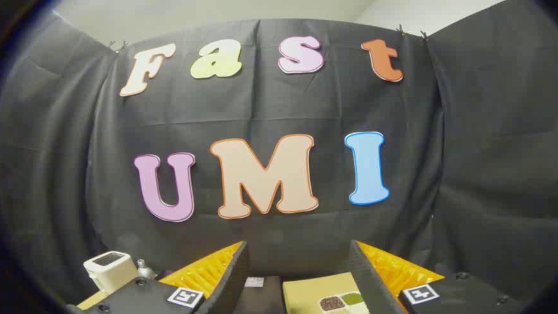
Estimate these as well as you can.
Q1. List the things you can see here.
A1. Colorful letters, a black curtain, two gripper fingers with square markers, a white object on the left and a yellowish box at the bottom.

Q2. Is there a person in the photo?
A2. No, there isn't.

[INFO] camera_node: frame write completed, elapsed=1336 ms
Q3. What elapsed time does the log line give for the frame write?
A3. The log line gives an elapsed time of 1336 ms.

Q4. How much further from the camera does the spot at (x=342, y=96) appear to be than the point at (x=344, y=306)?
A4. 32 centimeters

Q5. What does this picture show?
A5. A gripper with two yellow-and-black fingers faces a black curtain with colorful letters spelling "Fast UMI", with a few objects below.

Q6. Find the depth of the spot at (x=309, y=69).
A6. 79 centimeters

